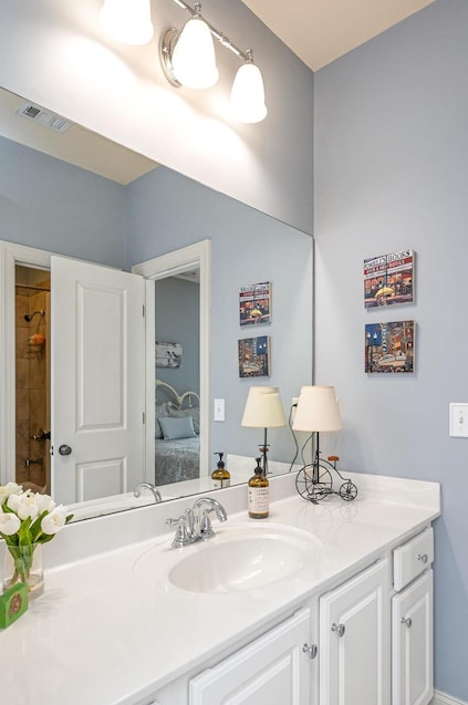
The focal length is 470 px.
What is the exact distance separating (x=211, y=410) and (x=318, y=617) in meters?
0.82

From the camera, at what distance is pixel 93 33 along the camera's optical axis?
135 cm

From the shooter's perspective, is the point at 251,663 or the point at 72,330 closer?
the point at 251,663

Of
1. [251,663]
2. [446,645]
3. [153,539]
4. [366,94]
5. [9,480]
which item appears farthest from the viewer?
[366,94]

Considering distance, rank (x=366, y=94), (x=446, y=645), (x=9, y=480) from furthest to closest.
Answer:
1. (x=366, y=94)
2. (x=446, y=645)
3. (x=9, y=480)

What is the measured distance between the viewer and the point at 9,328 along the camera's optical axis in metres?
1.14

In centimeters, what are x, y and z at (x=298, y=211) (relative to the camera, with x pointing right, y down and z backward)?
(28, -60, -210)

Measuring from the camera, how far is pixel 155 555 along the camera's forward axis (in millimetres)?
1232

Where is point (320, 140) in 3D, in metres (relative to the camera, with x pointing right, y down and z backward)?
(0.39, -0.94, -2.18)

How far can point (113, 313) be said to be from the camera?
1.39 metres

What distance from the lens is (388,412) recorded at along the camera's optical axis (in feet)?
6.02

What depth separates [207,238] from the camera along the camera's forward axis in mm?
1714

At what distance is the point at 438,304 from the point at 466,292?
0.10 metres

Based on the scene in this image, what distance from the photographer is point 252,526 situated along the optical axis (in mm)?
1488

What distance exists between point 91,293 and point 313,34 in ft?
4.94

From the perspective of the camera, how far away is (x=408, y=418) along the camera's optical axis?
178 cm

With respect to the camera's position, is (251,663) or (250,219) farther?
(250,219)

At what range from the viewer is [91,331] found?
1.33 meters

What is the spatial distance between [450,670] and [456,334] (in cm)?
123

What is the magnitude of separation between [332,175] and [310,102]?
371mm

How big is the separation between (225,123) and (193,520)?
4.53 ft

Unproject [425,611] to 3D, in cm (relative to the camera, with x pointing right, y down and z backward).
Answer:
(68, 92, -155)
